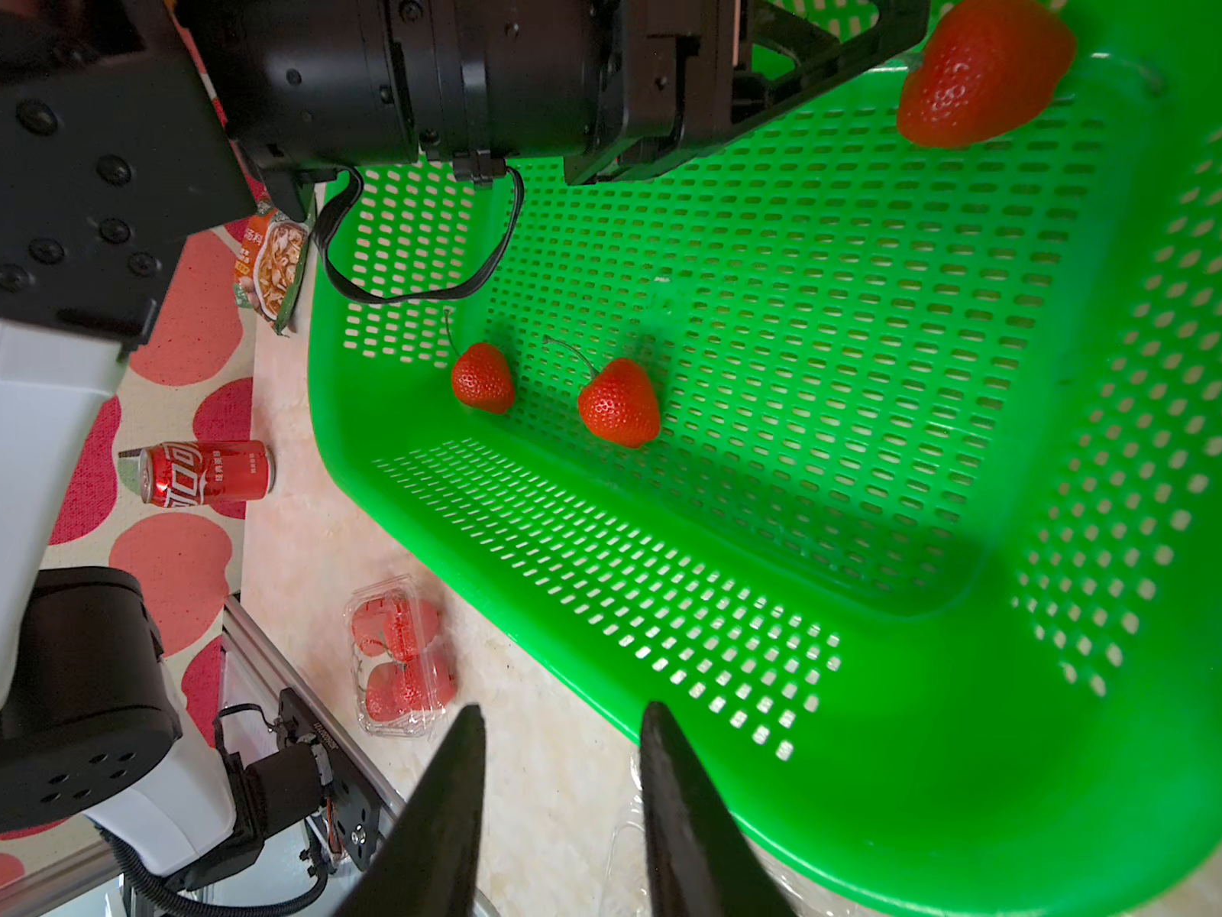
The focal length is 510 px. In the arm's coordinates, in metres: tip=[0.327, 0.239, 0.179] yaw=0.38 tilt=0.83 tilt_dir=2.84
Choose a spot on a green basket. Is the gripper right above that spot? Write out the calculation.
Green basket: at (932, 562)
Going straight down, the gripper lands at: (792, 591)
Error right in the picture ≈ 0.045 m
Error up in the picture ≈ 0.014 m
Picture right, in the arm's axes = (cos(yaw), sin(yaw)) = (cos(0.38), sin(0.38)) = (0.929, 0.371)
Picture up, in the arm's axes = (-sin(yaw), cos(yaw)) = (-0.371, 0.929)
Move = error right × picture right + error up × picture up = 0.045 × (0.929, 0.371) + 0.014 × (-0.371, 0.929) = (0.037, 0.030) m
Target = tip + move = (0.327, 0.239) + (0.037, 0.030) = (0.364, 0.269) m
Distance to move = √(0.037² + 0.030²) = 0.048 m
Lined up (within 0.02 m)? 0.048 ≥ 0.02, so no
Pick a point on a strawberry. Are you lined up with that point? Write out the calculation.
Strawberry: at (479, 374)
Going straight down, the gripper lands at: (792, 591)
Error right in the picture ≈ -0.176 m
Error up in the picture ≈ 0.099 m
Picture right, in the arm's axes = (cos(yaw), sin(yaw)) = (cos(0.38), sin(0.38)) = (0.929, 0.371)
Picture up, in the arm's axes = (-sin(yaw), cos(yaw)) = (-0.371, 0.929)
Move = error right × picture right + error up × picture up = -0.176 × (0.929, 0.371) + 0.099 × (-0.371, 0.929) = (-0.200, 0.027) m
Target = tip + move = (0.327, 0.239) + (-0.200, 0.027) = (0.127, 0.266) m
Distance to move = √((-0.200)² + 0.027²) = 0.202 m
Lined up (within 0.02 m)? 0.202 ≥ 0.02, so no
